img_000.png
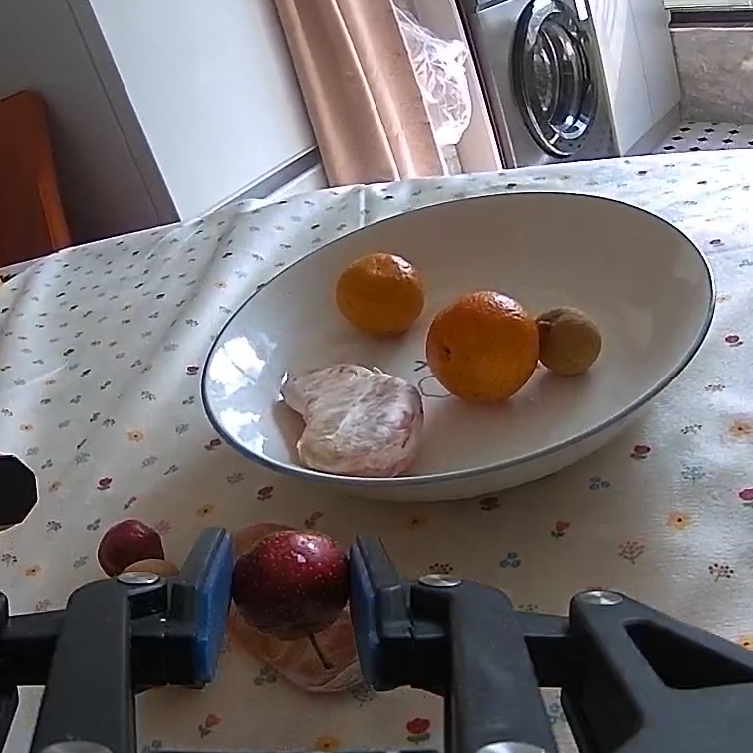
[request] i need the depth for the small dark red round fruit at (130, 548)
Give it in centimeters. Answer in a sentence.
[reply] The depth of the small dark red round fruit at (130, 548) is 26.0cm.
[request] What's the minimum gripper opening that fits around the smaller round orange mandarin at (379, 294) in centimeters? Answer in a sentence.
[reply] The smaller round orange mandarin at (379, 294) is roughly 4.0cm across.
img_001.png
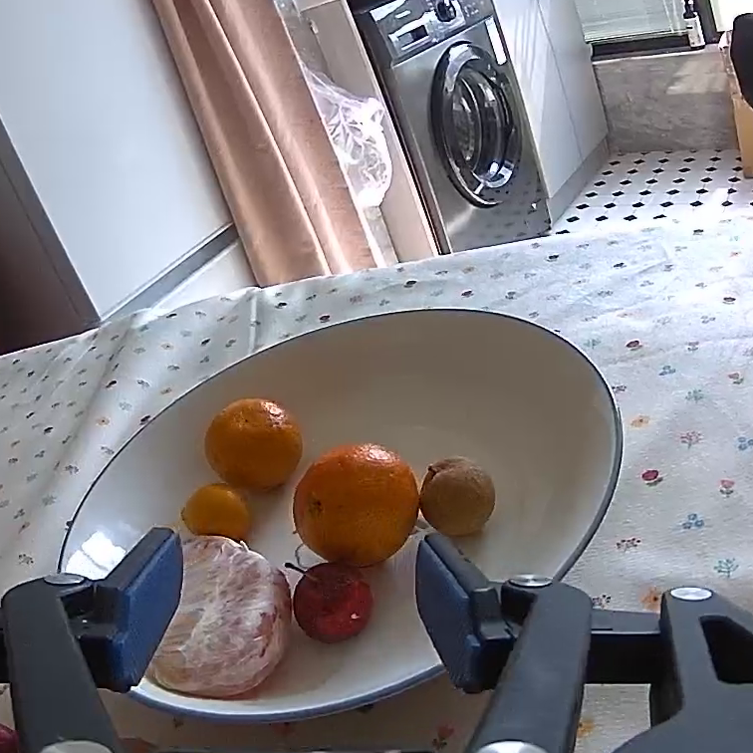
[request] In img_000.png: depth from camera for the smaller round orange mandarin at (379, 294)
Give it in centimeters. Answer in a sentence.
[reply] The smaller round orange mandarin at (379, 294) lies at roughly 33.1cm from the camera.
